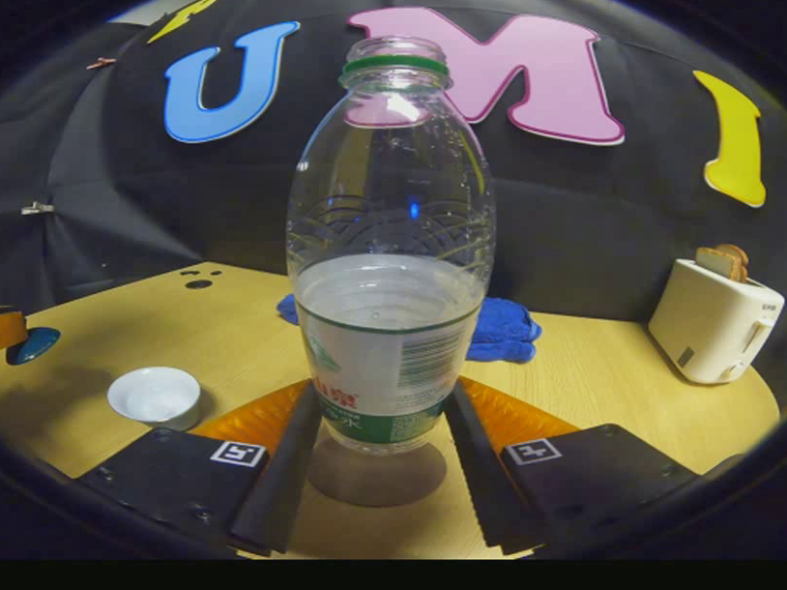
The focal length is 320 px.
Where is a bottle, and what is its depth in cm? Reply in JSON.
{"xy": [392, 223], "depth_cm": 8.1}
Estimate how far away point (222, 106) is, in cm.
53.2
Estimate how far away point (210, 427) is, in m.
0.096
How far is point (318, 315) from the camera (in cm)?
9.7
